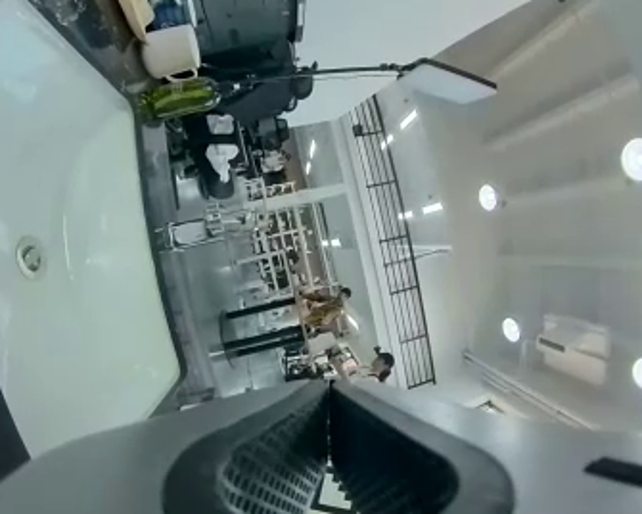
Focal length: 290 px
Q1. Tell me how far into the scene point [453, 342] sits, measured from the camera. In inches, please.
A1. 266.7 in

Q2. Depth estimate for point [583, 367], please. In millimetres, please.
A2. 3974 mm

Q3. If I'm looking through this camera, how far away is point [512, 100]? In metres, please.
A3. 4.996 m

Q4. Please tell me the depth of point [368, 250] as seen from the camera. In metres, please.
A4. 6.434 m

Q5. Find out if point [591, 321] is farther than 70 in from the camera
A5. Yep

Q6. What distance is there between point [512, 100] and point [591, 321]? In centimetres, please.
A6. 474.5 cm

